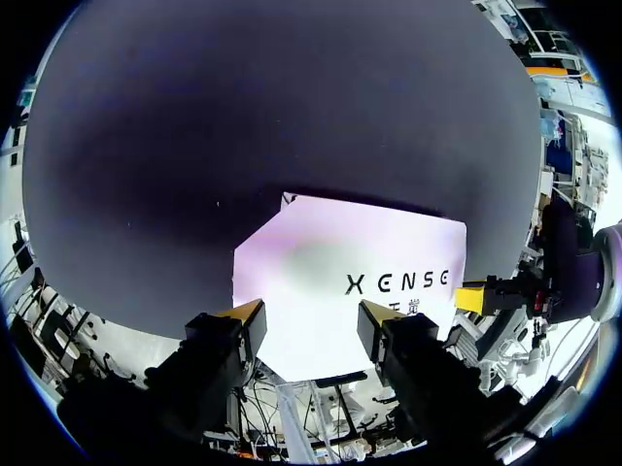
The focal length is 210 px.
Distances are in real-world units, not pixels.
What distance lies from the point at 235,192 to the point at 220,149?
0.127ft

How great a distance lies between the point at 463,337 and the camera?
50.33 inches

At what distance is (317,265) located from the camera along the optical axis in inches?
5.37

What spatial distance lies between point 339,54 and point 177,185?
0.186m

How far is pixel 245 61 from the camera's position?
0.405 feet

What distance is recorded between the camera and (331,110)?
15.5 centimetres

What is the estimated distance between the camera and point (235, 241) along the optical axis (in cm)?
17.4

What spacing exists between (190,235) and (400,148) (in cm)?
21.7

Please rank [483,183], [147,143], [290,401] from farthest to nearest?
1. [290,401]
2. [483,183]
3. [147,143]

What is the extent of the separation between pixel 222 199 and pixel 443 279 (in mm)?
226

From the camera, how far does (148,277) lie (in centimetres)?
16.3

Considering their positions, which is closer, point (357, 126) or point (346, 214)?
point (346, 214)

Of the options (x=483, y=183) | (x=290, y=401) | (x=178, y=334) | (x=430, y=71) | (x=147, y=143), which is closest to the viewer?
(x=147, y=143)

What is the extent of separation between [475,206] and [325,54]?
0.280 meters

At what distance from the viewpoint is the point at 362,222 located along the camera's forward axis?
14.7cm

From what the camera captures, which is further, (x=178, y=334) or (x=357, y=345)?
(x=178, y=334)

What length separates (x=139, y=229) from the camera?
0.147 meters

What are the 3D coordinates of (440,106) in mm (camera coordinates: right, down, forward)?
(148, -141, 173)

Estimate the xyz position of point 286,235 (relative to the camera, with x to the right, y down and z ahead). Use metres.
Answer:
(-0.017, 0.005, 0.134)

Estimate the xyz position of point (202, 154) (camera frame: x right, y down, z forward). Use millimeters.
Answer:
(-90, -60, 144)

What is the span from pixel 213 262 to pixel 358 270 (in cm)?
13.0

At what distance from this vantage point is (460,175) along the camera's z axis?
0.684 feet
